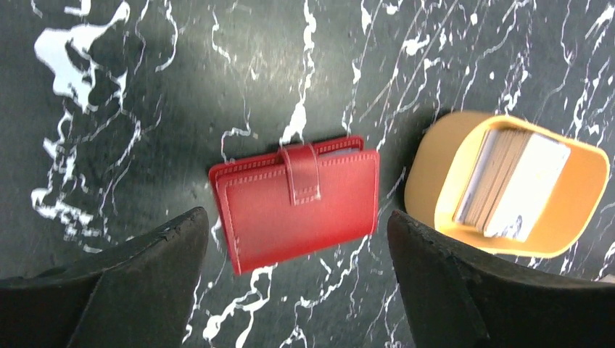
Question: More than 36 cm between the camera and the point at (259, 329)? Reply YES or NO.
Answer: NO

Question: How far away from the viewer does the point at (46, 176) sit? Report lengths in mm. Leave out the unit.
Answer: 167

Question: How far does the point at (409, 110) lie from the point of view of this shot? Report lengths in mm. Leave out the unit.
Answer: 233

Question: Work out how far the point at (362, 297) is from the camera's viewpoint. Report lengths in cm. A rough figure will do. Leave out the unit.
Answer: 28

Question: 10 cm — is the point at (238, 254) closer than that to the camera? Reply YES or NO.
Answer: NO

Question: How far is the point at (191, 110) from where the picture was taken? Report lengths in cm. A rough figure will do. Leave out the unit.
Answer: 18

